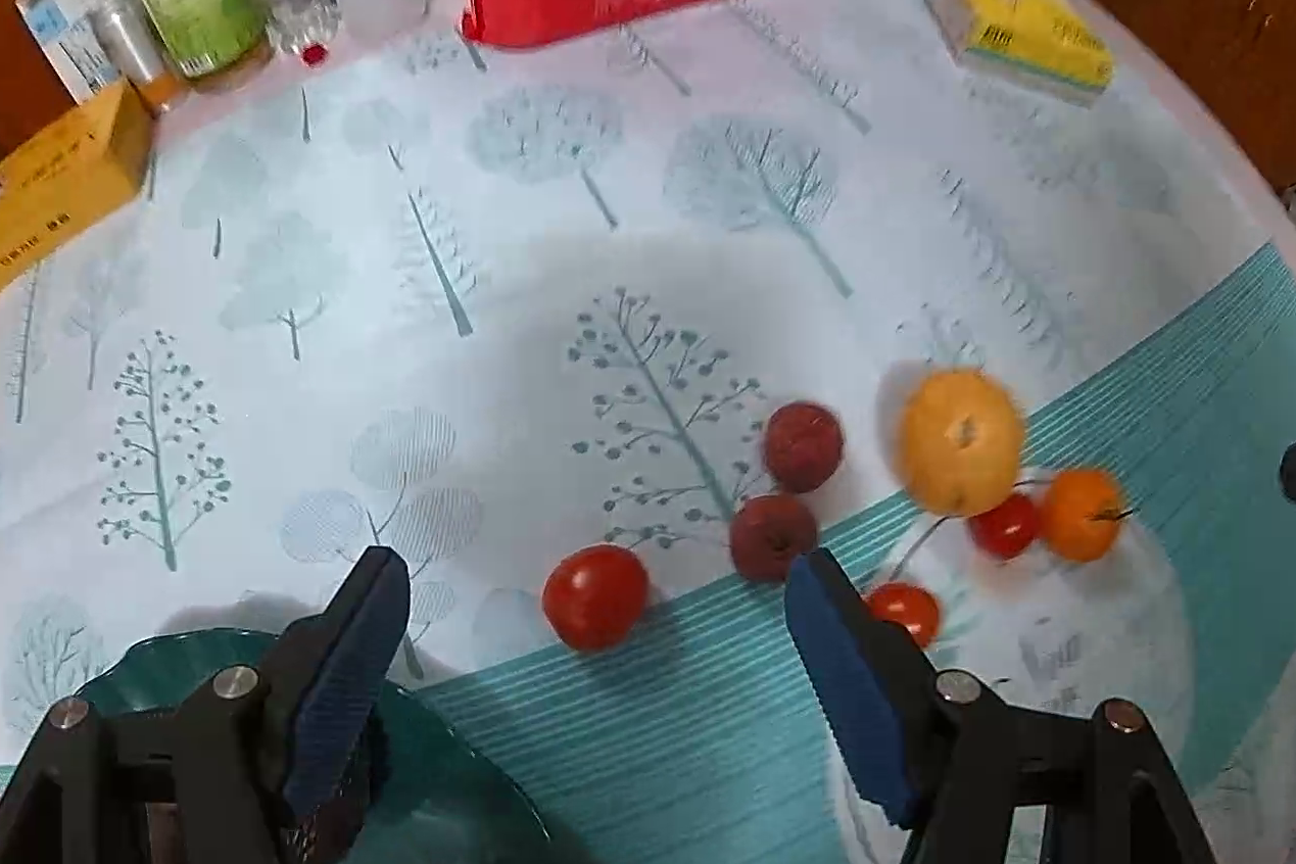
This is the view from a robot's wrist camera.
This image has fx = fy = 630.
### Starting your eye at the big yellow fruit at x=962, y=440 in the image and moving it to the red tomato at x=596, y=595, does your gaze move right or left?
left

### Suppose an object were set at the exact midpoint of the big yellow fruit at x=962, y=440 and the red tomato at x=596, y=595. Would it show up right of the big yellow fruit at x=962, y=440 in the image?
no

### If the photo is cropped starting at the upper edge, would the red tomato at x=596, y=595 be removed before the big yellow fruit at x=962, y=440?
no

### If a level laser beam moves downward across the image from its top, which of the big yellow fruit at x=962, y=440 or the red tomato at x=596, y=595 does it cross first?
the big yellow fruit

